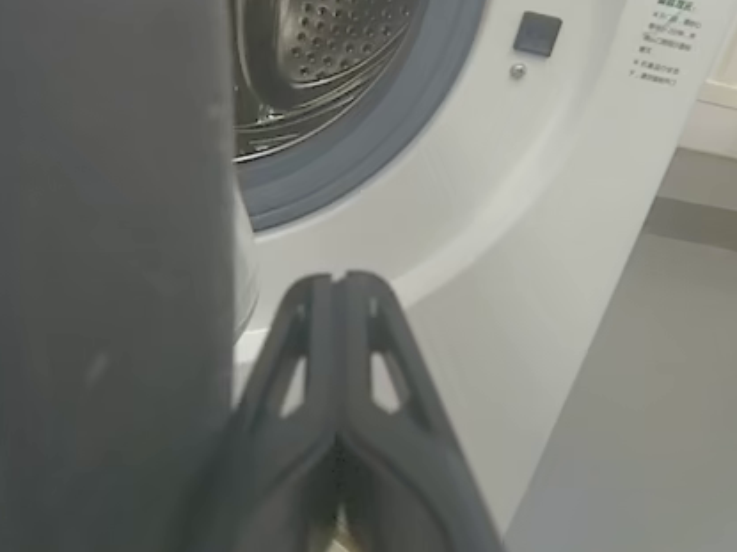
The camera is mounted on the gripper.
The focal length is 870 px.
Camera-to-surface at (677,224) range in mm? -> 1396 millimeters
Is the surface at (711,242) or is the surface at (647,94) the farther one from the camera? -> The surface at (711,242)
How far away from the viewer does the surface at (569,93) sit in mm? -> 464 millimeters
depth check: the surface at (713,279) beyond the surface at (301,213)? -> Yes
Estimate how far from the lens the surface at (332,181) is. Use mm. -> 487 millimeters
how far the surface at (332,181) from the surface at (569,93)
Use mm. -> 138 millimeters
